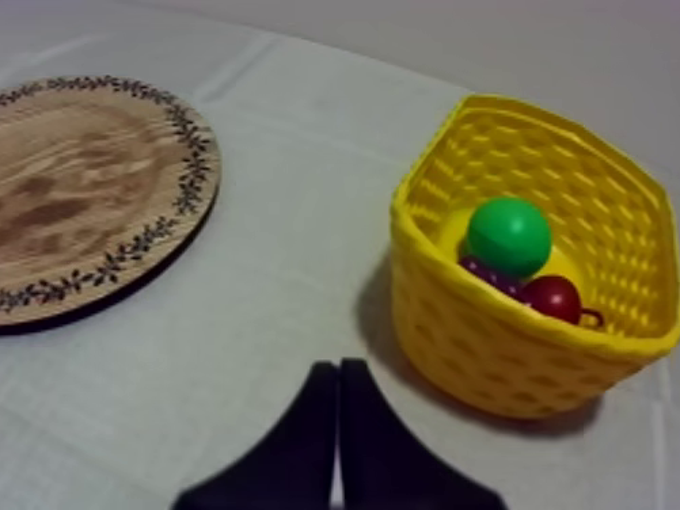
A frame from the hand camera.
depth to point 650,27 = 49.7 cm
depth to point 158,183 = 38.2 cm
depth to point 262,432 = 27.3 cm
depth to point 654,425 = 31.5 cm
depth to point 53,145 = 40.1 cm
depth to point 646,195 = 35.1 cm
